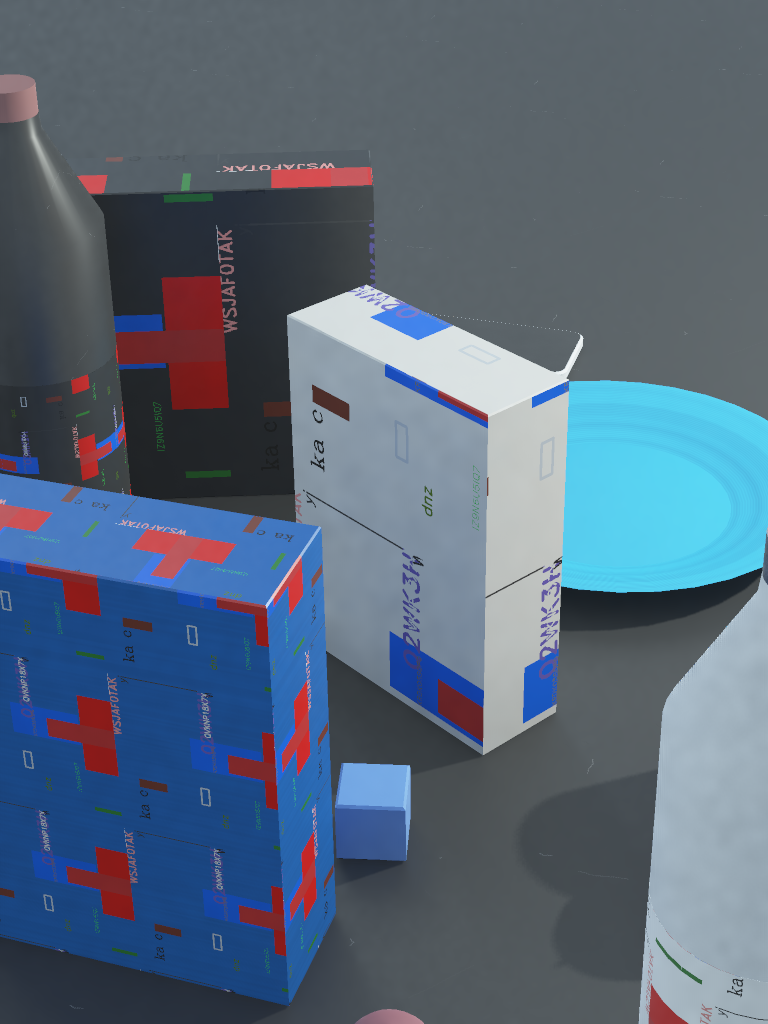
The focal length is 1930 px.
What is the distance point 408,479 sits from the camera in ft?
3.223

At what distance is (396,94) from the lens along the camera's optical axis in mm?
1905

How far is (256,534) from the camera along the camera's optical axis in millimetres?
802

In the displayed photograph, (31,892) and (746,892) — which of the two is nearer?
(746,892)

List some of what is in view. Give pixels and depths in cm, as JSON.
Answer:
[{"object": "box", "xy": [222, 302], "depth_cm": 118.1}]

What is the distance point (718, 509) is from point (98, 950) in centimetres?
51.9

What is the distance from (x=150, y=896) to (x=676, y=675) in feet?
1.163

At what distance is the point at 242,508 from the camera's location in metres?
1.241

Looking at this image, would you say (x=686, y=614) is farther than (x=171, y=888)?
Yes

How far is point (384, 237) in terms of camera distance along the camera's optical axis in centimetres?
160.6

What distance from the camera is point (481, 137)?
5.907ft

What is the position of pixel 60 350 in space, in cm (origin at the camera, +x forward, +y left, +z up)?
(104.9, 17.6, 8.8)

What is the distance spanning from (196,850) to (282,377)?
43.7 centimetres

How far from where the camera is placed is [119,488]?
1121 mm

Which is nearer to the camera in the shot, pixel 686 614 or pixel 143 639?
pixel 143 639

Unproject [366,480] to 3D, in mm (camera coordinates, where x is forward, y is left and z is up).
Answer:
(1011, 9, 17)

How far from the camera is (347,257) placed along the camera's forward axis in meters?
1.169

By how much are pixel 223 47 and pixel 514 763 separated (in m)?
1.219
